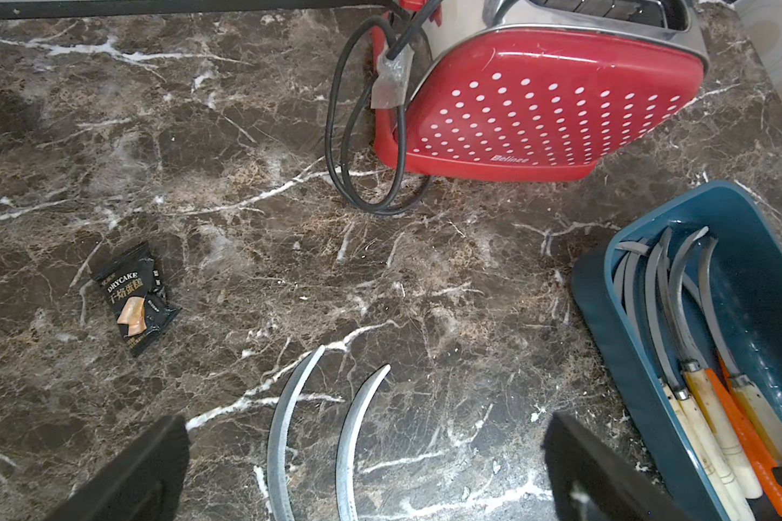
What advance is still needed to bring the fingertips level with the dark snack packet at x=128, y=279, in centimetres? 20.0cm
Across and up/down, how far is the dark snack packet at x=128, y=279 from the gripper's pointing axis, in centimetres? left 20.7cm; down 9.1cm
